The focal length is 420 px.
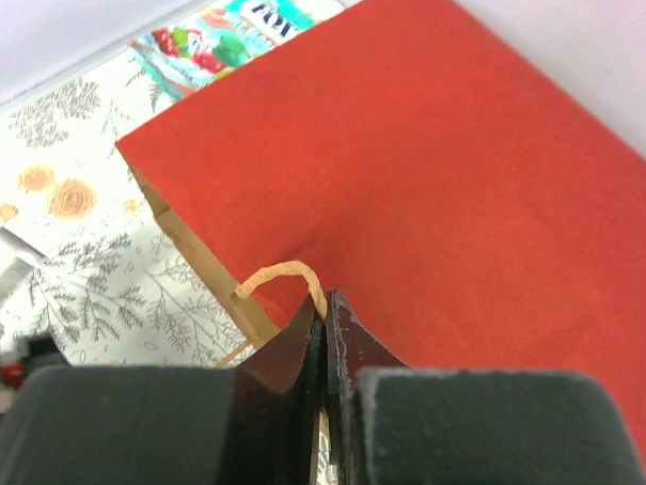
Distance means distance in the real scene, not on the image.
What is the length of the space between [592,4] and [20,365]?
1.415 ft

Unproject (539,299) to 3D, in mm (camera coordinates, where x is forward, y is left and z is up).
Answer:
(187, -98, -26)

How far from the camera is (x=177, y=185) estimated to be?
0.192 m

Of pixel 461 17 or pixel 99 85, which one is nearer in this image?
pixel 461 17

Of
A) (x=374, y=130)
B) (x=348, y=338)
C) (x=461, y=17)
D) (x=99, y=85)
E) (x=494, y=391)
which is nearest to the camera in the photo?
(x=494, y=391)

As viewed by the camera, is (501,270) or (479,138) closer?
(501,270)

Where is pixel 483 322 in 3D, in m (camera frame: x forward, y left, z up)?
(0.182, -0.070, -0.035)

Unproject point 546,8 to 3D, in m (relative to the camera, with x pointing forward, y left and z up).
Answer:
(0.332, -0.180, 0.189)

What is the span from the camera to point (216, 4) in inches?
17.42

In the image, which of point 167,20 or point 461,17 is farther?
point 167,20

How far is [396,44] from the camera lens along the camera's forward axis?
0.231 metres

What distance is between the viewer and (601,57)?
324mm

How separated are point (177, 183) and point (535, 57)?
1.105ft

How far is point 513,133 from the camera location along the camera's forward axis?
21.5 cm

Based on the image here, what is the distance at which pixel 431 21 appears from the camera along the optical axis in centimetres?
24.1

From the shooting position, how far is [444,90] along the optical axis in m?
0.222

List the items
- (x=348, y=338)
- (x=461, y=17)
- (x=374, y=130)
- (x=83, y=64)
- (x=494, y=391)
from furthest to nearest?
1. (x=83, y=64)
2. (x=461, y=17)
3. (x=374, y=130)
4. (x=348, y=338)
5. (x=494, y=391)

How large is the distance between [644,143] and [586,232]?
8.22 inches

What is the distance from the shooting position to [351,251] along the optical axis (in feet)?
0.610

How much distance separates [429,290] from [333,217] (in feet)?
0.176

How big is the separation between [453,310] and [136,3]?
478mm

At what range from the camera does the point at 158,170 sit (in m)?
0.195

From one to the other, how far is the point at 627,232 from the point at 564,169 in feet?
0.148
